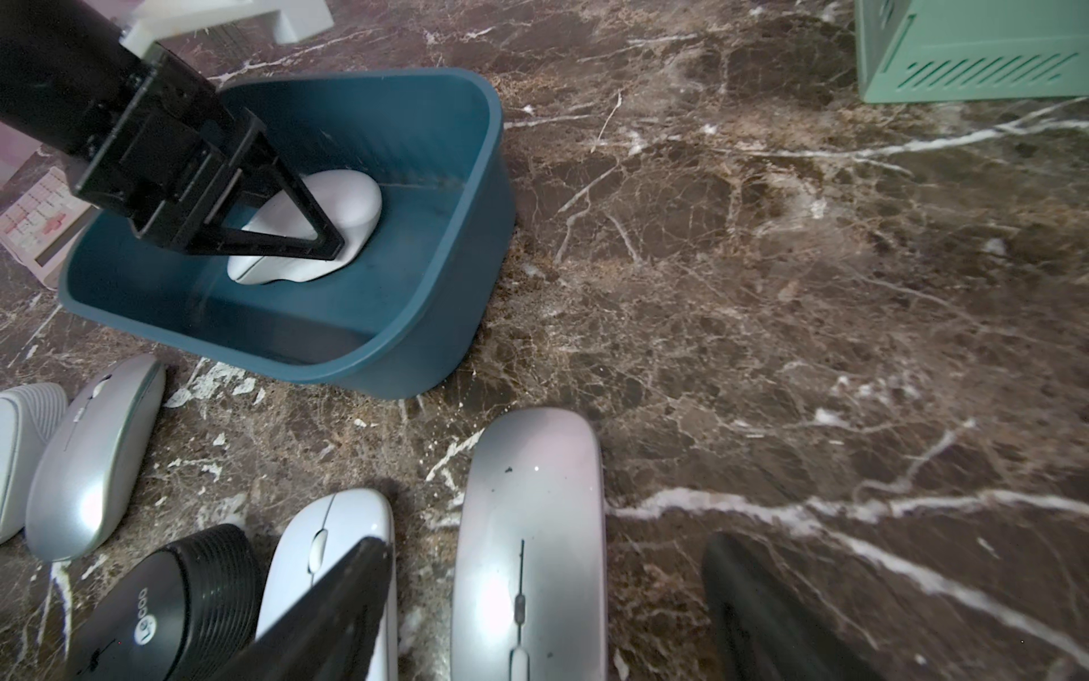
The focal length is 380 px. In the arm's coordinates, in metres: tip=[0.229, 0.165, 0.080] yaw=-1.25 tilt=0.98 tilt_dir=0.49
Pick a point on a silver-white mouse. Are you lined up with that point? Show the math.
Silver-white mouse: pixel (527, 630)
Where the gripper would land if lowered straight down: (574, 560)
Error right in the picture ≈ -0.016 m
Error up in the picture ≈ -0.021 m
Picture right, in the arm's axes = (cos(yaw), sin(yaw)) = (cos(-1.25), sin(-1.25)) = (0.315, -0.949)
Picture up, in the arm's axes = (-sin(yaw), cos(yaw)) = (0.949, 0.315)
Move = error right × picture right + error up × picture up = -0.016 × (0.315, -0.949) + (-0.021) × (0.949, 0.315) = (-0.025, 0.009) m
Goal = tip + move = (0.229, 0.165) + (-0.025, 0.009) = (0.204, 0.174) m
Length of the move = √((-0.025)² + 0.009²) = 0.027 m
Lined up (within 0.02 m)? 0.027 ≥ 0.02, so no
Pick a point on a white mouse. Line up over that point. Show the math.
White mouse: pixel (346, 192)
Where the gripper would land if lowered straight down: (574, 560)
Error right in the picture ≈ -0.142 m
Error up in the picture ≈ 0.196 m
Picture right, in the arm's axes = (cos(yaw), sin(yaw)) = (cos(-1.25), sin(-1.25)) = (0.315, -0.949)
Picture up, in the arm's axes = (-sin(yaw), cos(yaw)) = (0.949, 0.315)
Move = error right × picture right + error up × picture up = -0.142 × (0.315, -0.949) + 0.196 × (0.949, 0.315) = (0.141, 0.196) m
Goal = tip + move = (0.229, 0.165) + (0.141, 0.196) = (0.370, 0.361) m
Length of the move = √(0.141² + 0.196²) = 0.241 m
Already lined up (within 0.02 m)? 0.241 ≥ 0.02, so no
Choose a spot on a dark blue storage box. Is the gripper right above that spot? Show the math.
Dark blue storage box: pixel (364, 320)
Where the gripper would land if lowered straight down: (574, 560)
Error right in the picture ≈ -0.126 m
Error up in the picture ≈ 0.117 m
Picture right, in the arm's axes = (cos(yaw), sin(yaw)) = (cos(-1.25), sin(-1.25)) = (0.315, -0.949)
Picture up, in the arm's axes = (-sin(yaw), cos(yaw)) = (0.949, 0.315)
Move = error right × picture right + error up × picture up = -0.126 × (0.315, -0.949) + 0.117 × (0.949, 0.315) = (0.071, 0.156) m
Goal = tip + move = (0.229, 0.165) + (0.071, 0.156) = (0.300, 0.321) m
Length of the move = √(0.071² + 0.156²) = 0.171 m
Lined up (within 0.02 m)? 0.171 ≥ 0.02, so no
